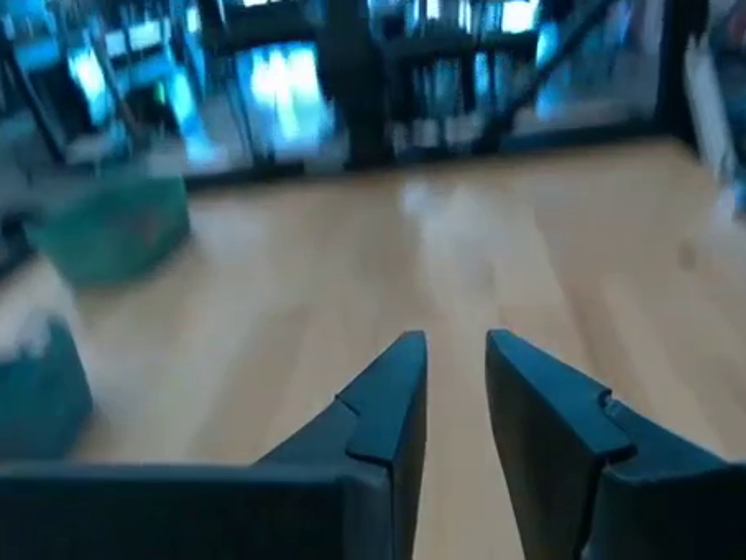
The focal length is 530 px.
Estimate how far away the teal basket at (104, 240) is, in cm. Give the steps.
True size ~ 13.9 cm
Edges: (54, 265), (187, 199)
Size in the image = sqrt((187 - 54)**2 + (265 - 199)**2) = 148 px
Depth = focal length * true size / size in the image = 530 * 13.9 / 148 = 49.8 cm
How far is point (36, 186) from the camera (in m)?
3.764
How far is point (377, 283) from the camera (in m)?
0.426
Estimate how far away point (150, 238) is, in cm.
50.1
